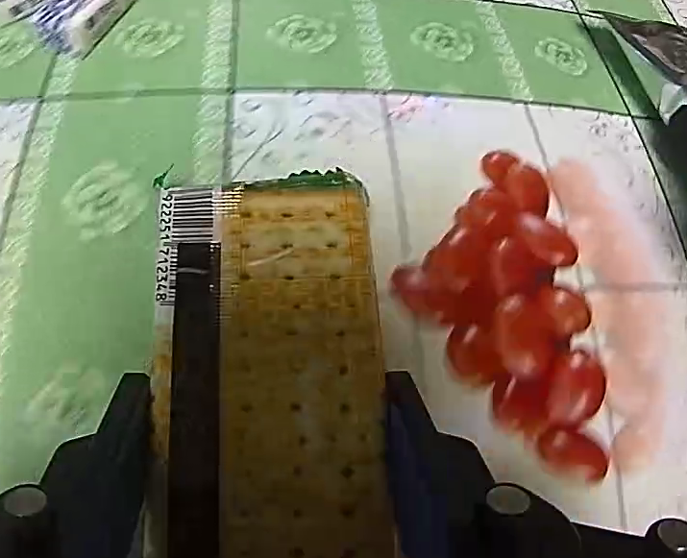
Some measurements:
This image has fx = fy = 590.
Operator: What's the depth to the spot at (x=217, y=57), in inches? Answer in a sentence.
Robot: Seen from the camera, the spot at (x=217, y=57) lies at a depth of 6.9 inches.
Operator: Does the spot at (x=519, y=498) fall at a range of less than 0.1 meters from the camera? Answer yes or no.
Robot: Yes.
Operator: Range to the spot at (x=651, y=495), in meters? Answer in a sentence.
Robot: The spot at (x=651, y=495) sits 0.128 meters from the camera.
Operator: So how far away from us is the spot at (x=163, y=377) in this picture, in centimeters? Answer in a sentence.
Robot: In camera coordinates, the spot at (x=163, y=377) has a depth of 10.6 centimeters.
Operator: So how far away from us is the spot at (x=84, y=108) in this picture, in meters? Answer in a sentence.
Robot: In camera coordinates, the spot at (x=84, y=108) has a depth of 0.160 meters.
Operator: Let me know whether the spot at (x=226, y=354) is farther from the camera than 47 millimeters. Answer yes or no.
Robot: Yes.
